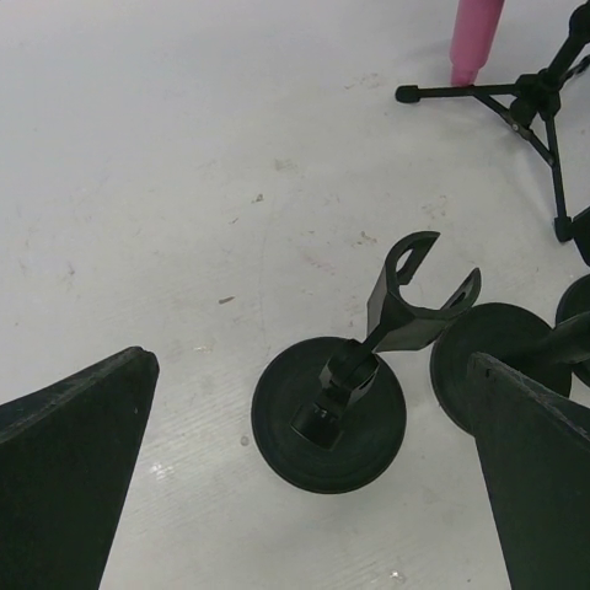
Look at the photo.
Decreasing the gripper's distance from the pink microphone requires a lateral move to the right.
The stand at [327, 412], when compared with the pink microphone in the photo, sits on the left.
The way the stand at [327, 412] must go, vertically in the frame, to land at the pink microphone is up.
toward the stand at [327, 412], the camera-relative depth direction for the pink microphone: closer
